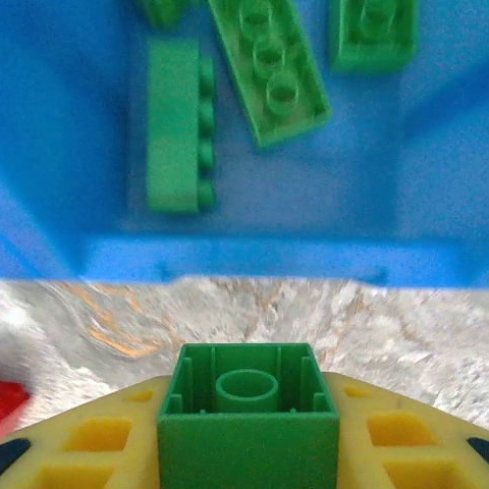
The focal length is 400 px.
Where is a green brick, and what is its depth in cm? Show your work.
Location: (179, 91)
Edge pixels: (180, 41), (180, 212)
Size in pixels = 212 − 41 = 171 px
Actual size ≈ 6.5 cm
Distance = focal length × actual size / size in pixels = 400 × 6.5 / 171 = 15.2 cm
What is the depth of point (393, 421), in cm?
7.1
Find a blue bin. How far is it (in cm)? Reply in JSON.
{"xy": [431, 183], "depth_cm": 15.8}
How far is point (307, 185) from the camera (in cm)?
18.4
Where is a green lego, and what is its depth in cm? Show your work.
Location: (248, 420)
Edge pixels: (158, 416), (338, 416)
Size in pixels = 338 − 158 = 180 px
Actual size ≈ 3.2 cm
Distance = focal length × actual size / size in pixels = 400 × 3.2 / 180 = 7.1 cm
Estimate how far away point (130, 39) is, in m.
0.17
